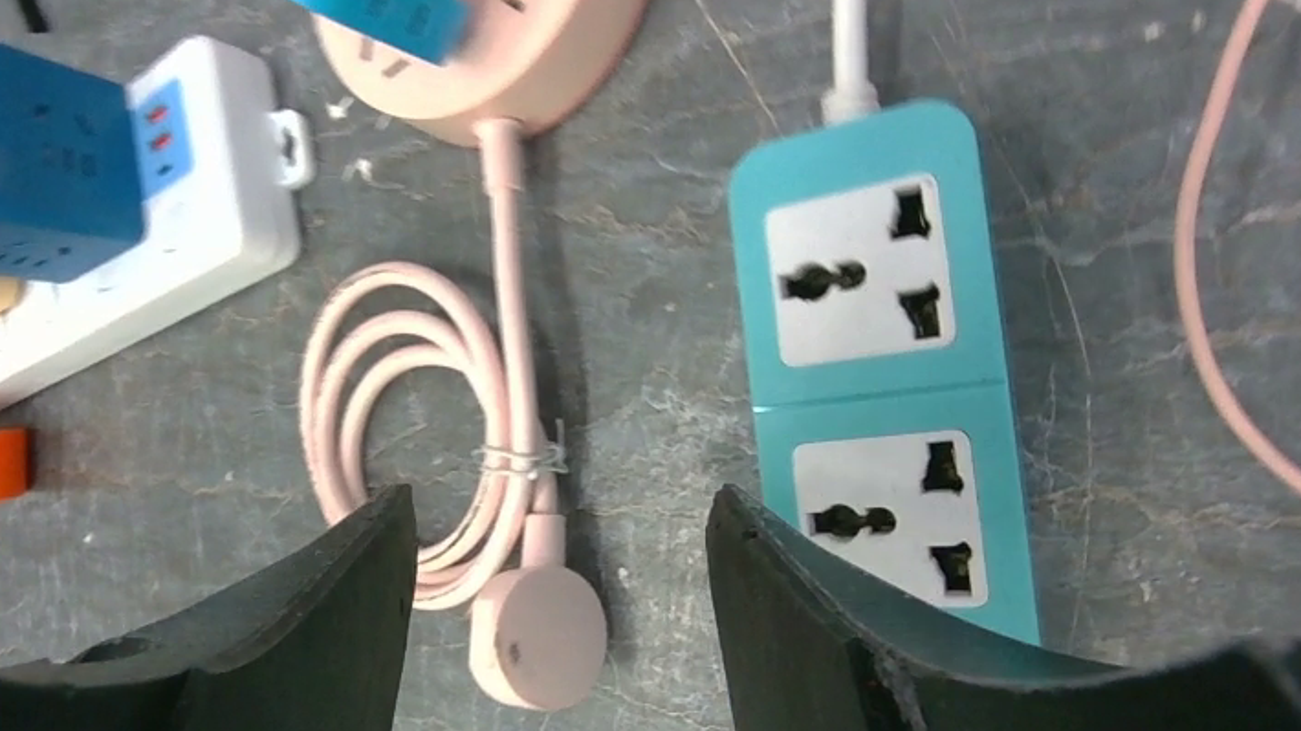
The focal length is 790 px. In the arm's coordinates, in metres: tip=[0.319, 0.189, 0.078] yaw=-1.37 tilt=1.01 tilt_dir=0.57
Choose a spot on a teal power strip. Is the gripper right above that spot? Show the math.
Teal power strip: at (889, 455)
Going straight down, the gripper lands at: (691, 480)
Gap right in the image: about 0.054 m
Gap up in the image: about 0.008 m
Image right, in the arm's axes = (cos(yaw), sin(yaw)) = (cos(-1.37), sin(-1.37)) = (0.199, -0.980)
Image up, in the arm's axes = (-sin(yaw), cos(yaw)) = (0.980, 0.199)
Move = gap right * image right + gap up * image up = 0.054 * (0.199, -0.980) + 0.008 * (0.980, 0.199) = (0.019, -0.051) m
Target = tip + move = (0.319, 0.189) + (0.019, -0.051) = (0.338, 0.138) m
Length of the move = sqrt(0.019^2 + (-0.051)^2) = 0.054 m
Lined up (within 0.02 m)? 0.054 >= 0.02, so no
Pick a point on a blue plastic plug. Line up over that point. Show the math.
Blue plastic plug: at (4, 196)
Going straight down, the gripper lands at: (691, 480)
Gap right in the image: about -0.190 m
Gap up in the image: about 0.083 m
Image right, in the arm's axes = (cos(yaw), sin(yaw)) = (cos(-1.37), sin(-1.37)) = (0.199, -0.980)
Image up, in the arm's axes = (-sin(yaw), cos(yaw)) = (0.980, 0.199)
Move = gap right * image right + gap up * image up = -0.190 * (0.199, -0.980) + 0.083 * (0.980, 0.199) = (0.044, 0.203) m
Target = tip + move = (0.319, 0.189) + (0.044, 0.203) = (0.363, 0.392) m
Length of the move = sqrt(0.044^2 + 0.203^2) = 0.208 m
Lined up to begin with (within 0.02 m)? 0.208 >= 0.02, so no
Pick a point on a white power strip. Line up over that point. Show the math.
White power strip: at (220, 242)
Going straight down, the gripper lands at: (691, 480)
Gap right in the image: about -0.149 m
Gap up in the image: about 0.073 m
Image right, in the arm's axes = (cos(yaw), sin(yaw)) = (cos(-1.37), sin(-1.37)) = (0.199, -0.980)
Image up, in the arm's axes = (-sin(yaw), cos(yaw)) = (0.980, 0.199)
Move = gap right * image right + gap up * image up = -0.149 * (0.199, -0.980) + 0.073 * (0.980, 0.199) = (0.042, 0.161) m
Target = tip + move = (0.319, 0.189) + (0.042, 0.161) = (0.361, 0.350) m
Length of the move = sqrt(0.042^2 + 0.161^2) = 0.166 m
Lined up to begin with (within 0.02 m)? 0.166 >= 0.02, so no
